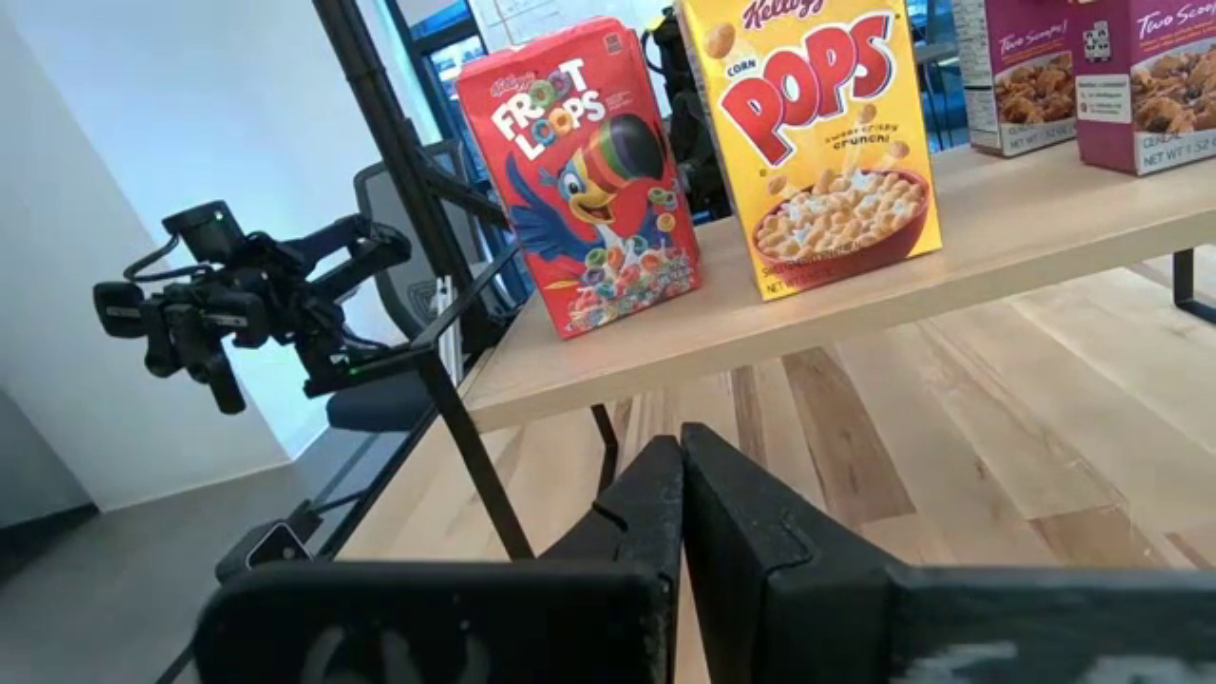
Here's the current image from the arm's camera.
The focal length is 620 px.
* **the red box at [584, 175] z distance from camera (cm):** 26.5
* **the red box at [584, 175] long side (cm):** 12.2
* **the red box at [584, 175] → the yellow box at [833, 139] length (cm):** 10.2
* **width across the red box at [584, 175] (cm):** 7.5
